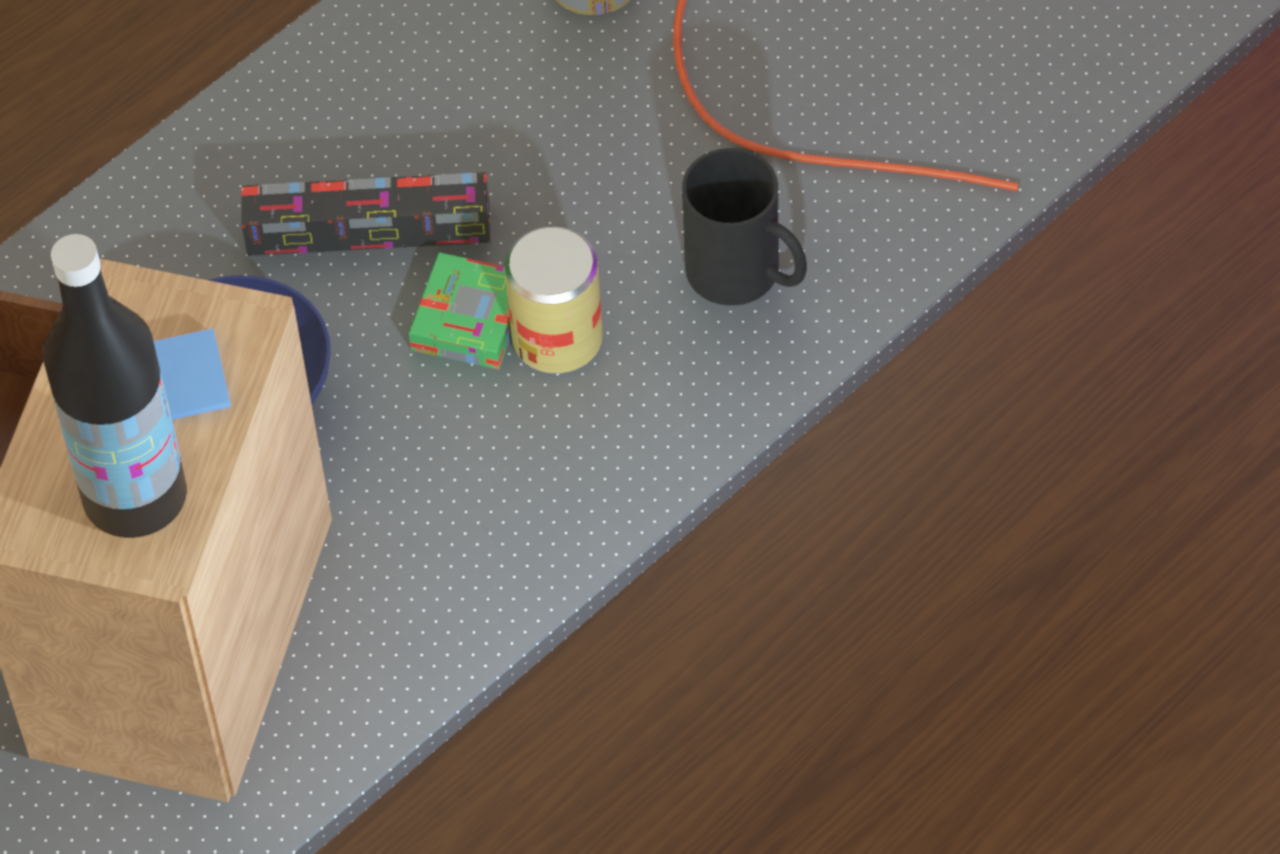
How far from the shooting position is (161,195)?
140.11 inches

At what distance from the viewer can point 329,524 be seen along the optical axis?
337.8 centimetres

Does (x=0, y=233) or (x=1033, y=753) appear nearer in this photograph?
(x=1033, y=753)

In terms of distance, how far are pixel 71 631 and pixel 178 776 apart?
207mm

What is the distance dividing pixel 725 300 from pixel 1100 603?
3.436 ft

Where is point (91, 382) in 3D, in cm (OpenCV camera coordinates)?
(-37.0, -3.0, 285.9)

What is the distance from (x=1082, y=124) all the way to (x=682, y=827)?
3.340 ft

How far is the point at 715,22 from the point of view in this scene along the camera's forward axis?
363.9 cm

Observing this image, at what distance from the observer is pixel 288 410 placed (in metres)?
3.174

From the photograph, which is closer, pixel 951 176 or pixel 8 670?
pixel 8 670

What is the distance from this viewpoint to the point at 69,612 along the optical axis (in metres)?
3.049

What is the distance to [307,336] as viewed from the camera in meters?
3.441

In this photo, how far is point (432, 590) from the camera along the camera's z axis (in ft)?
10.973

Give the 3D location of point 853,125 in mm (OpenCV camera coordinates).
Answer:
(180, -254, 3575)

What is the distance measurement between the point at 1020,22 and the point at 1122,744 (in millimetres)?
967

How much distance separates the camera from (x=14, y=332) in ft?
10.563

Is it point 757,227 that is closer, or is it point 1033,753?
point 757,227
